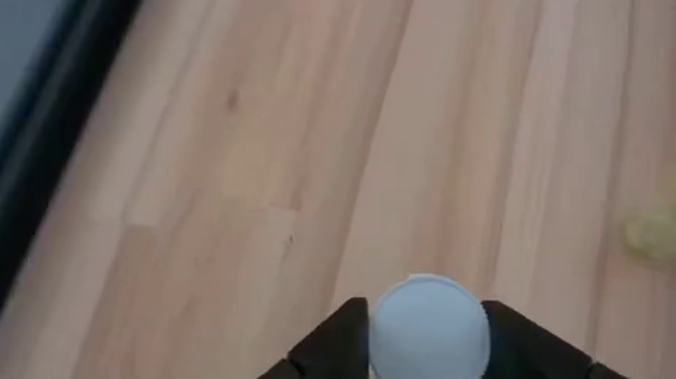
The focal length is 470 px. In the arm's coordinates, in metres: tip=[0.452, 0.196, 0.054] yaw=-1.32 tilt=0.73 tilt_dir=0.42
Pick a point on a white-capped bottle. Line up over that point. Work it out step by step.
White-capped bottle: pixel (428, 340)
Spot straight below the gripper: (431, 328)
Offset right in the image: about 0.000 m
Offset up in the image: about -0.005 m
Image right, in the arm's axes = (cos(yaw), sin(yaw)) = (cos(-1.32), sin(-1.32)) = (0.248, -0.969)
Image up, in the arm's axes = (-sin(yaw), cos(yaw)) = (0.969, 0.248)
Move = offset right * image right + offset up * image up = 0.000 * (0.248, -0.969) + (-0.005) * (0.969, 0.248) = (-0.005, -0.001) m
Target = tip + move = (0.452, 0.196) + (-0.005, -0.001) = (0.447, 0.195) m
Distance to move = sqrt((-0.005)^2 + (-0.001)^2) = 0.005 m
Lined up to begin with (within 0.02 m)? 0.005 < 0.02, so yes
